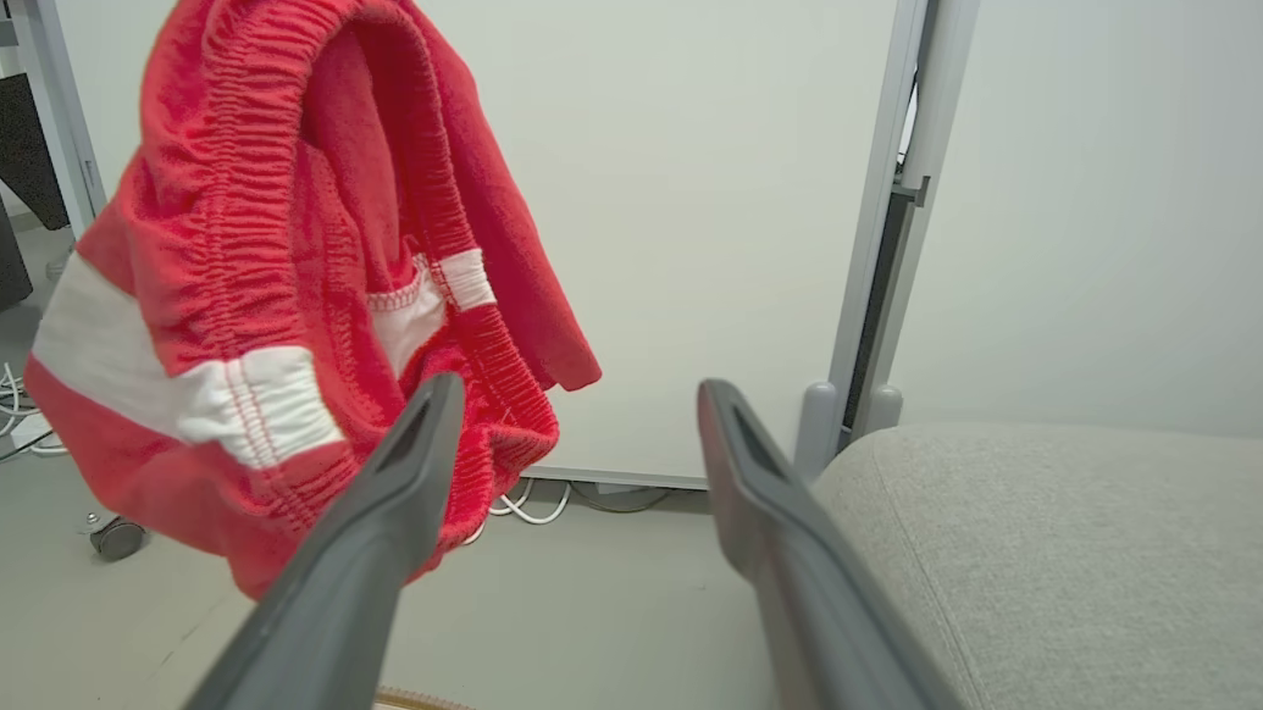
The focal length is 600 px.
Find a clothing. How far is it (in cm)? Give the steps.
Location: (359, 171)
Endpoints: (30, 391), (510, 179)
Span in the image = sqrt((510 - 30)^2 + (391 - 179)^2) = 525 px
Actual span: about 13.7 cm
Depth = focal length * actual span / span in the image = 600 * 13.7 / 525 = 15.7 cm
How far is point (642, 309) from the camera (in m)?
0.75
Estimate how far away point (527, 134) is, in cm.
67.9
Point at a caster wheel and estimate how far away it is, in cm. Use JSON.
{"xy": [120, 537], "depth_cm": 79.5}
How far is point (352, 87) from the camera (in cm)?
14.7
